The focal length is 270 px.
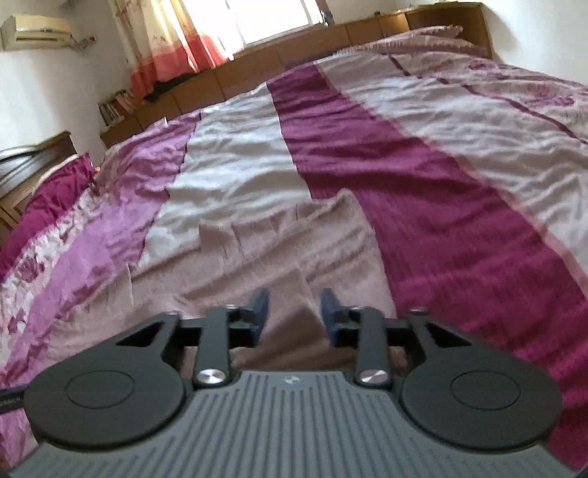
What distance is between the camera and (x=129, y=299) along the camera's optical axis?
30.4 cm

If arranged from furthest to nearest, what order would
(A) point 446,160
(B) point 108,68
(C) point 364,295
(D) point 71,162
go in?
(B) point 108,68 > (D) point 71,162 > (A) point 446,160 > (C) point 364,295

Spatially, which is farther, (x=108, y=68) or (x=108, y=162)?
(x=108, y=68)

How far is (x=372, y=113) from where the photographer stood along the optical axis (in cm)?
48.9

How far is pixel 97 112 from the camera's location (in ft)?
6.456

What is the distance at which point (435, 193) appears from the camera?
9.66 inches

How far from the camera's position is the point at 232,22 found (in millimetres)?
2070

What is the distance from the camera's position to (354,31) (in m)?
1.834

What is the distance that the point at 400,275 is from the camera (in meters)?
0.201

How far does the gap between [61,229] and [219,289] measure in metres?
0.980

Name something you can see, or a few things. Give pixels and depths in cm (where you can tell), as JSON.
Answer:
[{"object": "pink curtain", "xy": [165, 40], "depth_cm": 182.0}, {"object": "sweater", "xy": [265, 250], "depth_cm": 26.7}, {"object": "white air conditioner", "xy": [35, 29]}]

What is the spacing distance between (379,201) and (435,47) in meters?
0.808

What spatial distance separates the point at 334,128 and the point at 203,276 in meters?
0.360

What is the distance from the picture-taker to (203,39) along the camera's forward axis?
188.1 centimetres

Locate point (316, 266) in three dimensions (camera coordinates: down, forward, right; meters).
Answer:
(0.031, 0.227, 0.020)

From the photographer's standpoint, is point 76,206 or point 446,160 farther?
point 76,206

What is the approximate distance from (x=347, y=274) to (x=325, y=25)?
100.60 inches

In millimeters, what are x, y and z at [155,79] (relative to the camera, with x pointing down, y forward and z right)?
(-1317, 1929, -1213)
